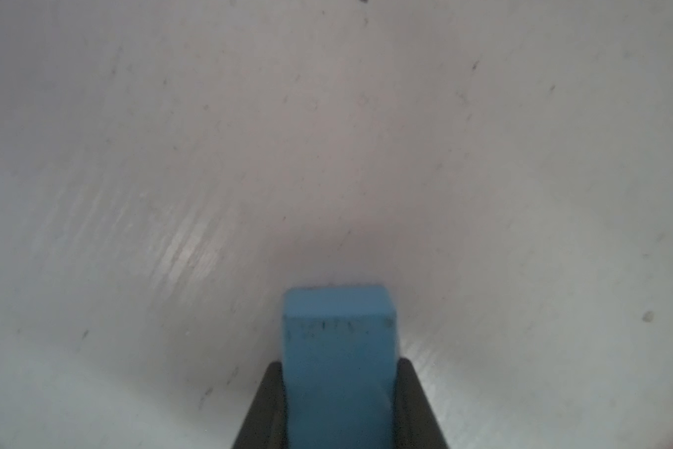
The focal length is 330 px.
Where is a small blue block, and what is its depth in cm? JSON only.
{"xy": [340, 340], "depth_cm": 7.7}
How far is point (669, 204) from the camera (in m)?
0.091
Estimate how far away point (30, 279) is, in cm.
8.7
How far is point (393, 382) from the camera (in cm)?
7.8
